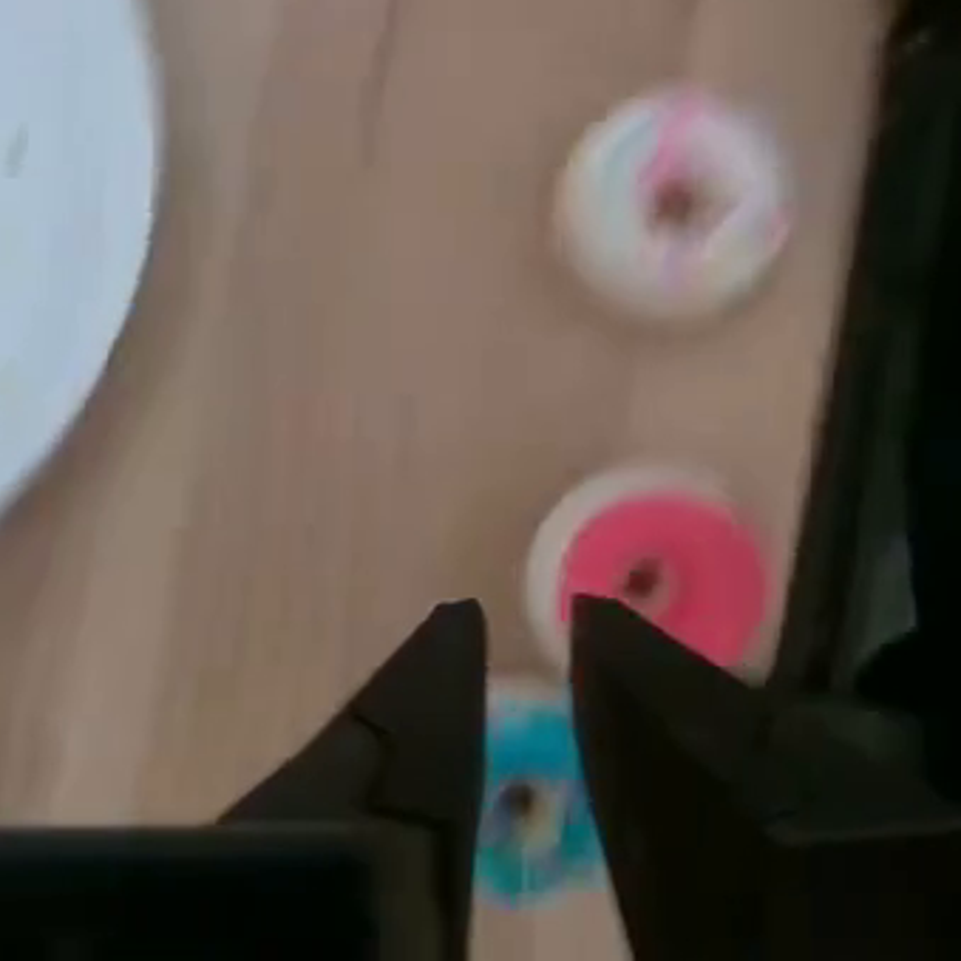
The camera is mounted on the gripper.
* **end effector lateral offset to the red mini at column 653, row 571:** 1.4 in to the right
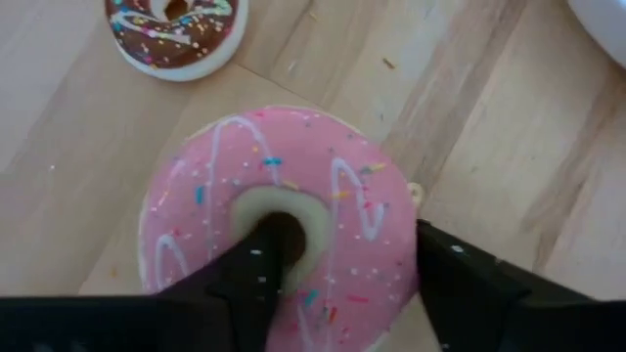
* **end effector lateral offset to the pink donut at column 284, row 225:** 0.8 in to the left
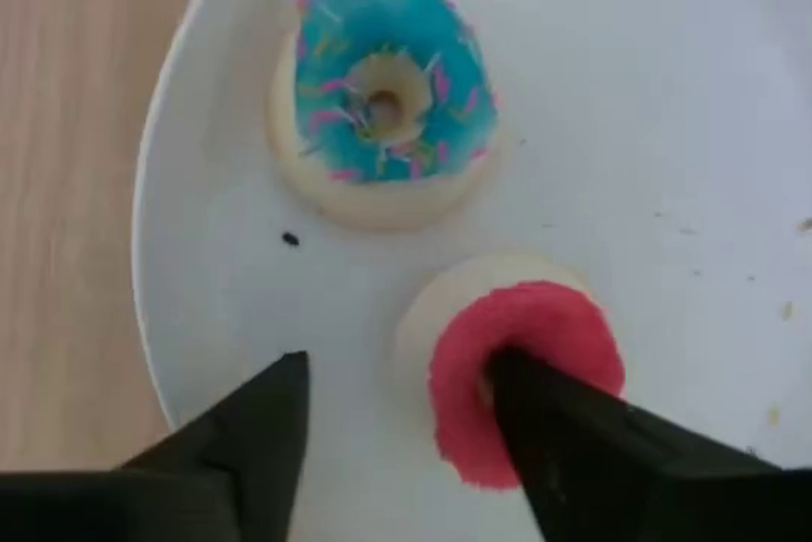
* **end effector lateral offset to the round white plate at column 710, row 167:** 2.9 in to the right
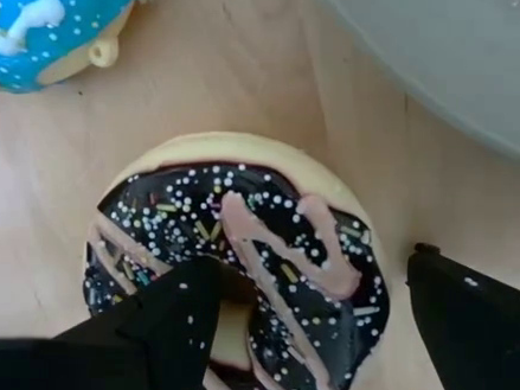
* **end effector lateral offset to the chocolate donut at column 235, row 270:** 0.8 in to the left
